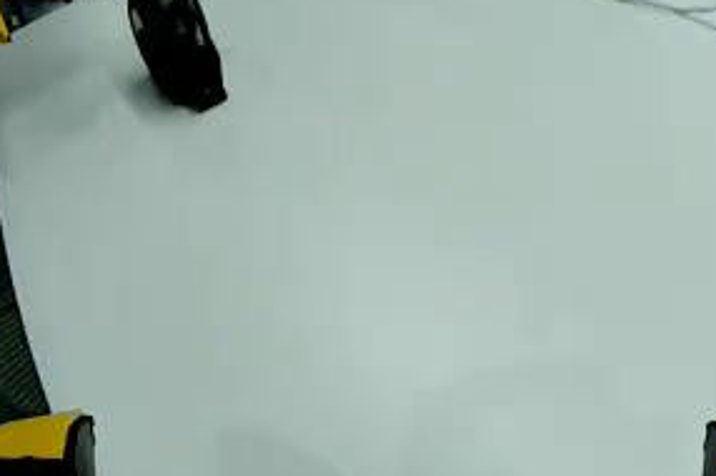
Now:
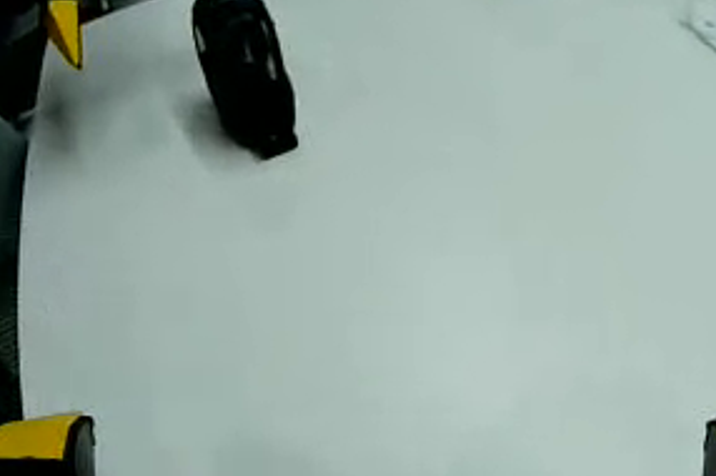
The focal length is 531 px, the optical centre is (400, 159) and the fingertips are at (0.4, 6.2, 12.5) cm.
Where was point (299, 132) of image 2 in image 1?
[227, 87]
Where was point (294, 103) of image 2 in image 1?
[220, 65]
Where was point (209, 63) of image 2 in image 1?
[144, 40]
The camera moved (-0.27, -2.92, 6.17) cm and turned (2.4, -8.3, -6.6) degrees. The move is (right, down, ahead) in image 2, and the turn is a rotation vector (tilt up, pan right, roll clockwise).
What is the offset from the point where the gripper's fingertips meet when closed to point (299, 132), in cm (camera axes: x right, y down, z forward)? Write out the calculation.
Same point in image 1: (227, 87)
Lens distortion: too large to triangulate
Estimated depth: about 31.8 cm
Right of the camera: about -6.2 cm
Down from the camera: about -1.7 cm
Offset = (right, down, depth) - fingertips = (-6.2, -1.7, 31.8) - (0.4, 6.2, 12.5) = (-6.6, -7.9, 19.3) cm
Would closing now pinch that exact spot? no
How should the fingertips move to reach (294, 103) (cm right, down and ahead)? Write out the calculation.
Same point in image 1: (220, 65)
Lens distortion: too large to triangulate
Estimated depth: about 31.5 cm
Right of the camera = (x - centre x) * depth / focal length = (294 - 400) * 31.5 / 531 = -6.3 cm
Down from the camera = (y - centre y) * depth / focal length = (103 - 159) * 31.5 / 531 = -3.3 cm
Offset = (right, down, depth) - fingertips = (-6.3, -3.3, 31.5) - (0.4, 6.2, 12.5) = (-6.7, -9.5, 19.0) cm
Would closing now pinch that exact spot? no
